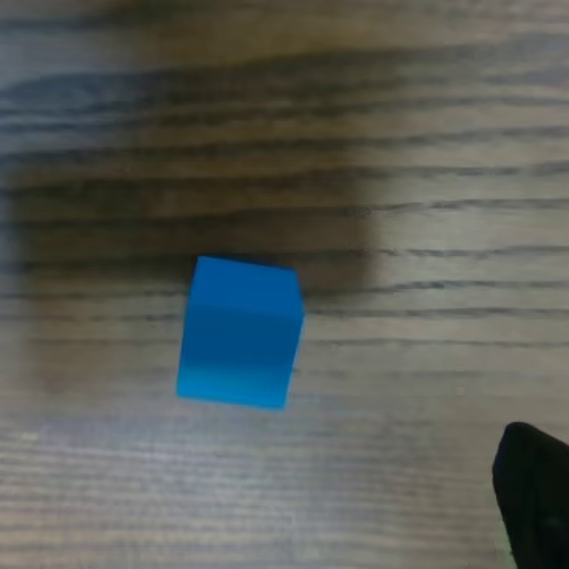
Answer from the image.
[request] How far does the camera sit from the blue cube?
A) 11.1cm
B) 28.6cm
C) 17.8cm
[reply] A) 11.1cm
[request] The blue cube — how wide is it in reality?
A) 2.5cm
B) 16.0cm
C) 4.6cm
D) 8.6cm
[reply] A) 2.5cm
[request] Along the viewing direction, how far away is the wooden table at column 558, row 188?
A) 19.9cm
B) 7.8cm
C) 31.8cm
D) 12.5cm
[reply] D) 12.5cm
